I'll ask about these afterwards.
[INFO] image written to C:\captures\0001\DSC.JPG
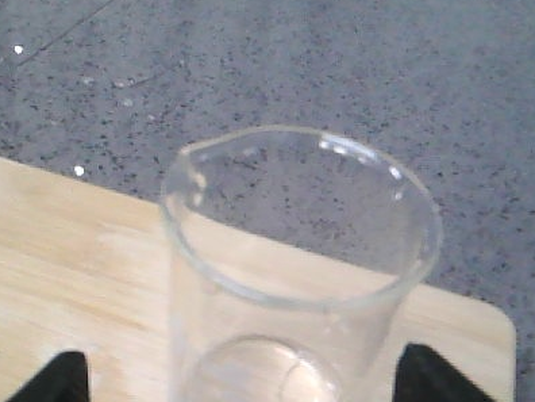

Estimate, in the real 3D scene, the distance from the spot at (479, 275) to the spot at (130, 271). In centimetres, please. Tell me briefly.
About 11.7 cm.

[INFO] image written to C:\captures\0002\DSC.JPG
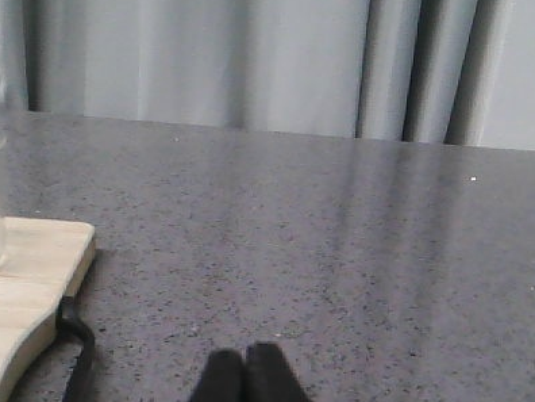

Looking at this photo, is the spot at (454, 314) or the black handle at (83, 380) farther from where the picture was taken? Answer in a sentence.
The spot at (454, 314) sits farther back.

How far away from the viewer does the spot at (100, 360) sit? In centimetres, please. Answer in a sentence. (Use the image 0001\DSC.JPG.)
The camera is 15.6 cm from the spot at (100, 360).

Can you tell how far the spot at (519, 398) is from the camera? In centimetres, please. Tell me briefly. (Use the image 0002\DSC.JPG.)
Looks like 29.3 cm.

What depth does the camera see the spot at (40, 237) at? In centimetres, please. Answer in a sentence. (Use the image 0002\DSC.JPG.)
I'd say 35.5 cm.

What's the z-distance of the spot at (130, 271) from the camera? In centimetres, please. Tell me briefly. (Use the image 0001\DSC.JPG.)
Around 18.0 cm.

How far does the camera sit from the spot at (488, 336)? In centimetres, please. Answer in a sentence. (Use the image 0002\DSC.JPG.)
It's roughly 34.1 cm from the lens.

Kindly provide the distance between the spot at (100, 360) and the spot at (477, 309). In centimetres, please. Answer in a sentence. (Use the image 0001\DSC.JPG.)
I'd say 10.1 cm.

